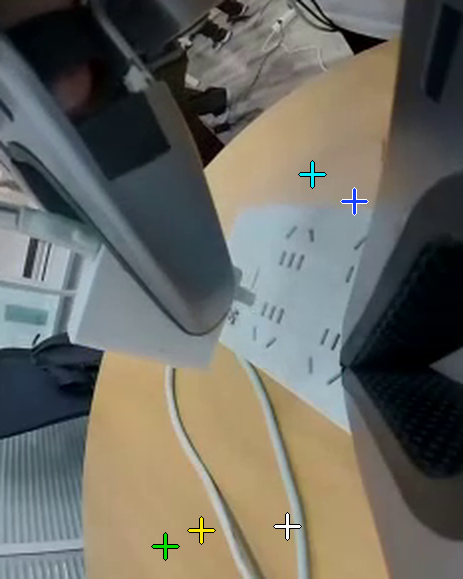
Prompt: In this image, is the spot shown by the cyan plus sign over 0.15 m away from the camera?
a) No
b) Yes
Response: b

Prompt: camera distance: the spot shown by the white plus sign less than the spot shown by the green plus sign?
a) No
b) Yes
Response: b

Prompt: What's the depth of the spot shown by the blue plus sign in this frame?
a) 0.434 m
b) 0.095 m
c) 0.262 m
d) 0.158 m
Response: d

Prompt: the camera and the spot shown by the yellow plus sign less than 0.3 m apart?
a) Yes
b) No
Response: a

